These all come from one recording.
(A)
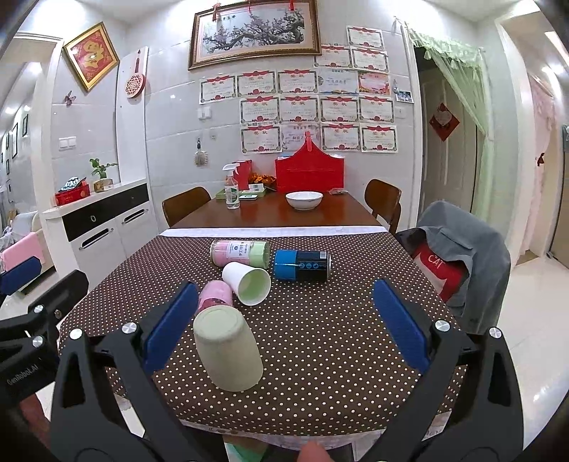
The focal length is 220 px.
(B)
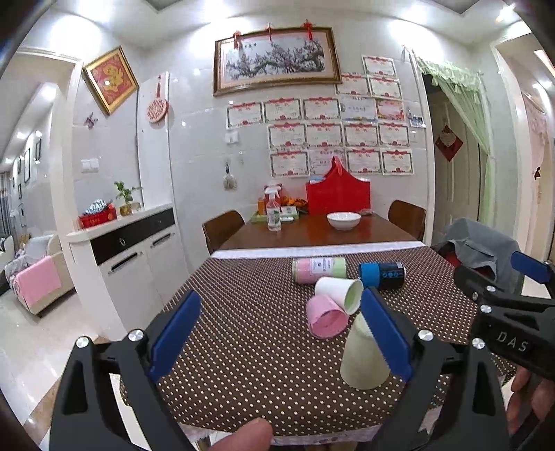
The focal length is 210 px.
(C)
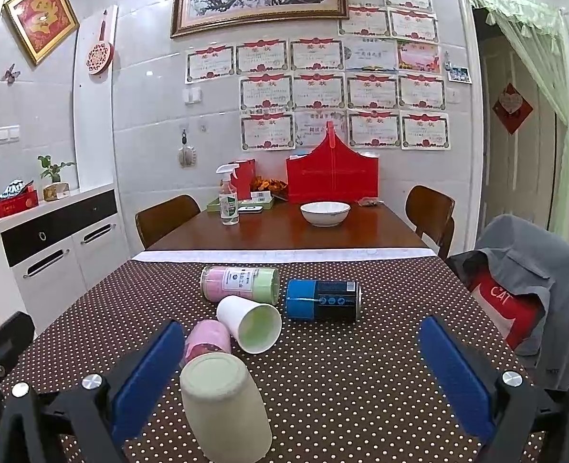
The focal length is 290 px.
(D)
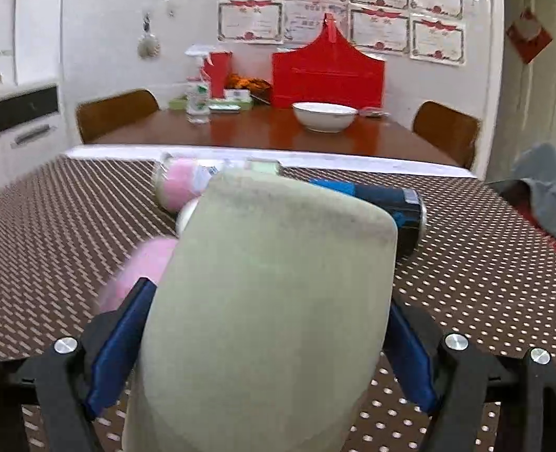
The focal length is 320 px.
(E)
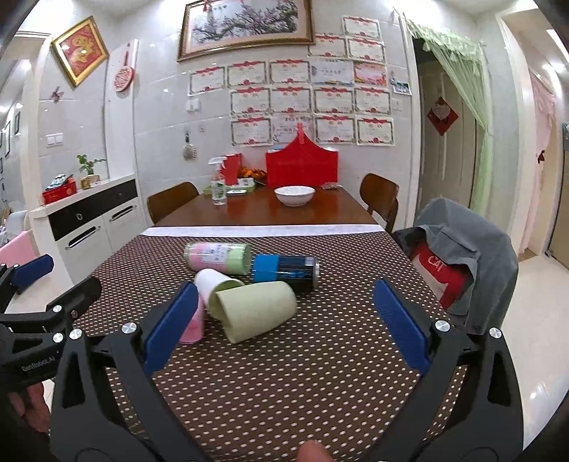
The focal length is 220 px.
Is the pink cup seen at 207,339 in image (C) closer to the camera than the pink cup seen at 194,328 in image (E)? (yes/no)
no
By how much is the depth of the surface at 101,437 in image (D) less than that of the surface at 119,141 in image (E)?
120 cm
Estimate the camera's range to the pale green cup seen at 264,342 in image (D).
8 cm
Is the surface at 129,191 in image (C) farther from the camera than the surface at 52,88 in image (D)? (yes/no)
yes
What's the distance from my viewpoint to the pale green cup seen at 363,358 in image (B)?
22 cm
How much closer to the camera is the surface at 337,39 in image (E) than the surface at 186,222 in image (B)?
59 cm
